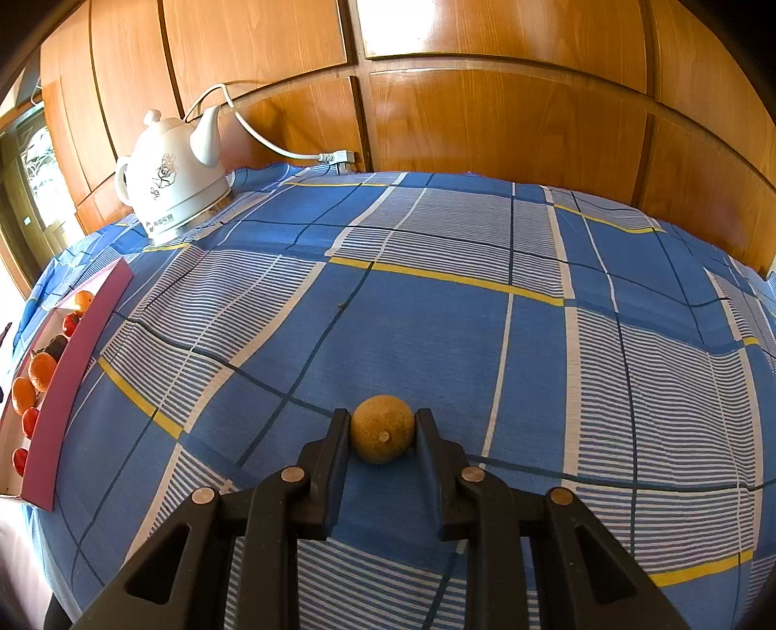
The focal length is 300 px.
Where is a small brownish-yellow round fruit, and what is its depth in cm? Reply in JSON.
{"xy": [381, 423], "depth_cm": 10.7}
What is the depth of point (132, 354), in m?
0.163
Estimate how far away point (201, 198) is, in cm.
31.1
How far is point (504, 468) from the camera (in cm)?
10.5
